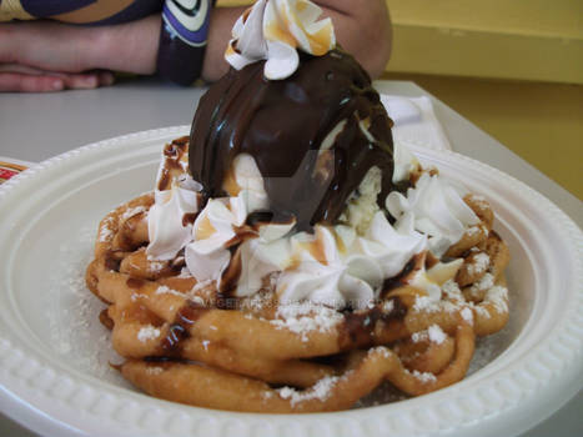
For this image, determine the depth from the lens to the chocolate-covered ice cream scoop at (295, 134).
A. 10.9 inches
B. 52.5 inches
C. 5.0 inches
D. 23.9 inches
A
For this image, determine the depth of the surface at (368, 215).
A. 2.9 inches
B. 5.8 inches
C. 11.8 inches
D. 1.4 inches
C
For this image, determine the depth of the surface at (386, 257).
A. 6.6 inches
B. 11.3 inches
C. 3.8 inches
B
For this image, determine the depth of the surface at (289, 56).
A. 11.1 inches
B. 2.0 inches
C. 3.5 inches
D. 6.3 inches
A
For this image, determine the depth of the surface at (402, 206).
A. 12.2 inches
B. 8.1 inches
A
